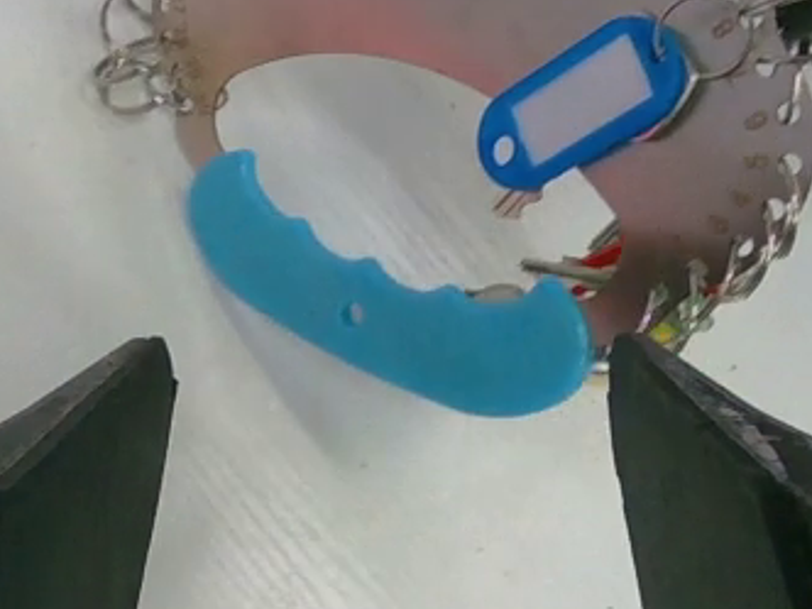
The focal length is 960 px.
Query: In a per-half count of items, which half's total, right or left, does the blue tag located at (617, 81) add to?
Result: right
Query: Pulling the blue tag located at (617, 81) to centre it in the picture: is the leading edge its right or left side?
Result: left
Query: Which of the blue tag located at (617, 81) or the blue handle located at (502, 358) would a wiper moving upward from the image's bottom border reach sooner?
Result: the blue handle
